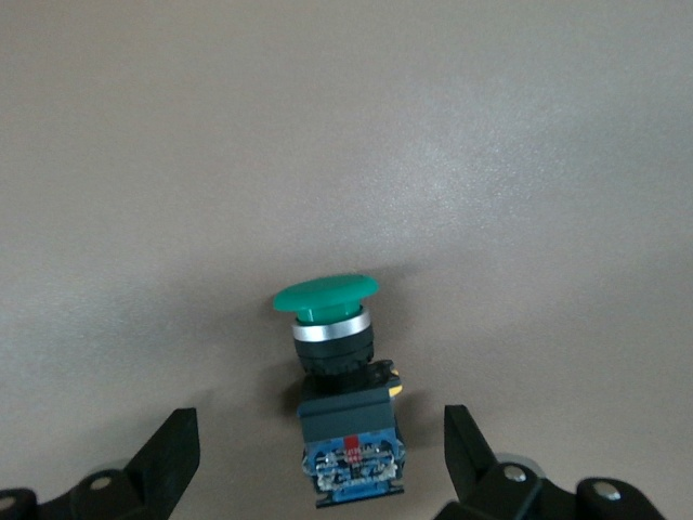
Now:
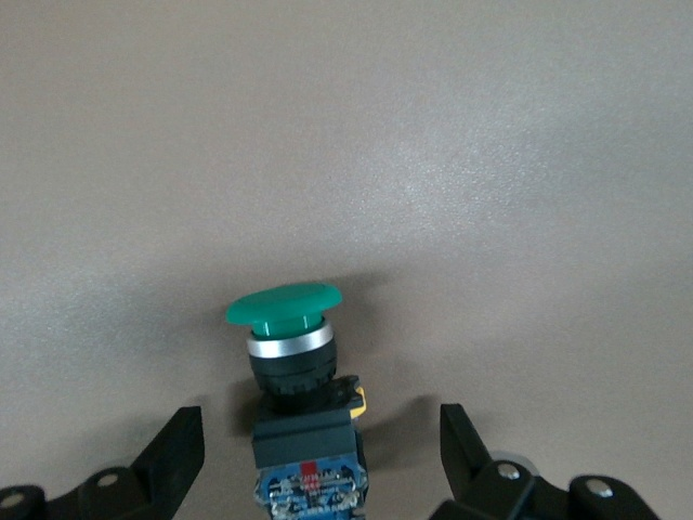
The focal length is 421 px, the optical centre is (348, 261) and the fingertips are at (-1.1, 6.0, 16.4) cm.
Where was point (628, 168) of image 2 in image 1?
[641, 163]
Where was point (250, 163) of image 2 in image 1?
[289, 164]
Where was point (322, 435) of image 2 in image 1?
[364, 412]
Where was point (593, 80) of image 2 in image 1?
[607, 82]
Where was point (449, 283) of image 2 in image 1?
[475, 273]
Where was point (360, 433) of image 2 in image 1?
[395, 413]
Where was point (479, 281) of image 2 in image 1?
[502, 270]
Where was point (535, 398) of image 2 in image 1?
[556, 379]
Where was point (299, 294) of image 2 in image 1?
[340, 283]
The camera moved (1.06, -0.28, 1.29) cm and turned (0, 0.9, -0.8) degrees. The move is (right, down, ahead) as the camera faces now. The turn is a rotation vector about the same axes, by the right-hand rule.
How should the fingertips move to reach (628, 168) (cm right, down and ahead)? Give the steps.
In image 1: (641, 163)
Lens distortion: small
With the camera's turn undone = (641, 163) rotated by (0, -0.9, 0.8) degrees = (633, 168)
Shift in x = 633 − 628 = 5 px, too small to triangulate
Depth by eye ≈ 15.8 cm
Right of the camera = (x − centre x) × depth / focal length = (628 − 348) × 15.8 / 421 = 10.5 cm
Down from the camera = (y − centre y) × depth / focal length = (168 − 261) × 15.8 / 421 = -3.5 cm
From the fingertips = (right, down, depth) − fingertips = (10.5, -3.5, 15.8) − (-1.1, 6.0, 16.4) = (11.6, -9.5, -0.6) cm
Would closing now pinch that exact spot? no
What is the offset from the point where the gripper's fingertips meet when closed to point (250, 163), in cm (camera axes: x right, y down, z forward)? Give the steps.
In image 1: (289, 164)
Lens distortion: small
With the camera's turn undone = (289, 164) rotated by (0, -0.9, 0.8) degrees = (284, 163)
Shift in x = 284 − 250 = 34 px
Pixels from centre = 284 − 348 = -64 px
Depth = (focal length × move right − pixels from centre × move ahead) / shift = (421 × 1.06 − (-64) × 1.29) / 34 = (446.26 − (-82.56)) / 34 = 528.82 / 34 = 15.6 cm
Right of the camera = (x − centre x) × depth / focal length = (250 − 348) × 15.6 / 421 = -3.6 cm
Down from the camera = (y − centre y) × depth / focal length = (163 − 261) × 15.6 / 421 = -3.6 cm
From the fingertips = (right, down, depth) − fingertips = (-3.6, -3.6, 15.6) − (-1.1, 6.0, 16.4) = (-2.5, -9.6, -0.8) cm
Would closing now pinch that exact spot? no
